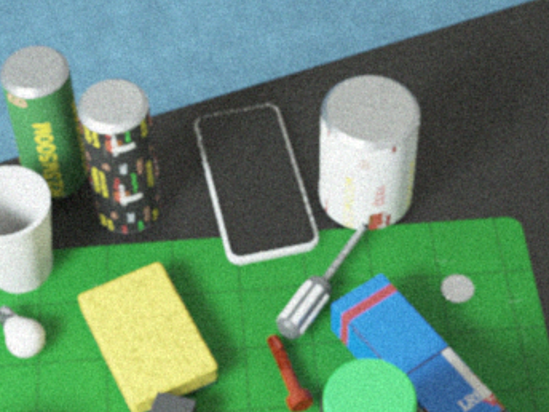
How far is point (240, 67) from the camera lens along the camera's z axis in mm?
2380

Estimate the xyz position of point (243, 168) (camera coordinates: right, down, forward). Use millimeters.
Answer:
(-26, -31, 1153)

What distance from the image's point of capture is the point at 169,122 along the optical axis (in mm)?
1198

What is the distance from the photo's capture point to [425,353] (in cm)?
101.5

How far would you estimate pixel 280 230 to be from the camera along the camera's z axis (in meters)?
1.11

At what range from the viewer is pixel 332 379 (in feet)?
2.95

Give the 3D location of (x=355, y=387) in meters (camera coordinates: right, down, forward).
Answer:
(0.051, 0.115, 0.896)

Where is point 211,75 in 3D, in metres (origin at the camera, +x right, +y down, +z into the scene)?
(-0.107, -0.221, 2.370)

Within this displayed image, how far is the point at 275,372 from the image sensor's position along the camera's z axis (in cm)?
104.9

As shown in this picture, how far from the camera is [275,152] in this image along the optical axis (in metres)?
1.16

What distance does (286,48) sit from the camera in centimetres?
240.5

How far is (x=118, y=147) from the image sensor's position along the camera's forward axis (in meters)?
1.04
